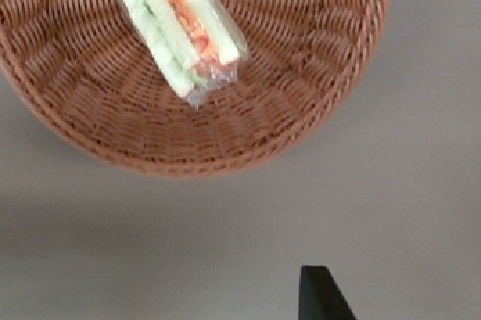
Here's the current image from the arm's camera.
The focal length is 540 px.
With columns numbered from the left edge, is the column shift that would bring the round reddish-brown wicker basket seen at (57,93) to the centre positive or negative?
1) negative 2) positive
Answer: 2) positive
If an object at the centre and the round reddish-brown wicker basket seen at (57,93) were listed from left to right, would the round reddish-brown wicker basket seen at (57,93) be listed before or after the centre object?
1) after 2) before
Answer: 2) before
